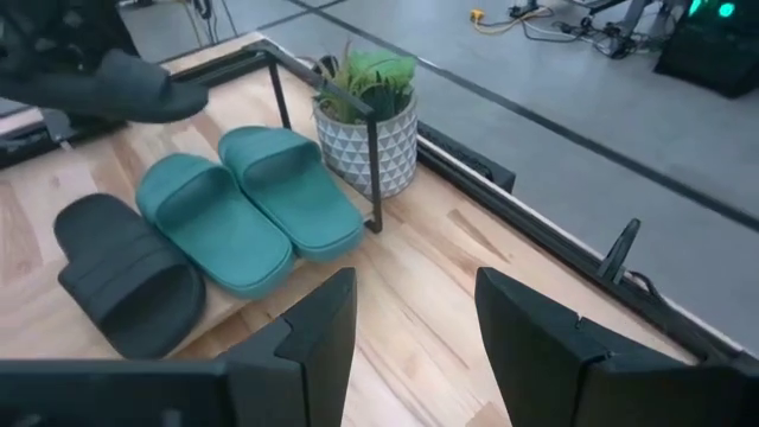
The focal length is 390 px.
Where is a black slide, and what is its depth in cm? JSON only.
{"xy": [131, 279], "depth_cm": 35.1}
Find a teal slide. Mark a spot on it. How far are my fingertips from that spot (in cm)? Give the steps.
Where the fingertips would meet: pixel (417, 280), depth ≈ 10.9 cm
Teal slide: pixel (193, 203), depth ≈ 42.7 cm
Ahead = object depth − fingertip depth = 42.7 − 10.9 = 31.8 cm
Right of the fingertips ≈ -21.8 cm
Down from the fingertips ≈ -3.1 cm
Distance = √(ahead² + right² + down²) = √(31.8² + (-21.8)² + (-3.1)²) = 38.7 cm
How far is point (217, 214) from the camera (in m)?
0.434
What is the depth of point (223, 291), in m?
0.391
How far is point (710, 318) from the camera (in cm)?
126.8
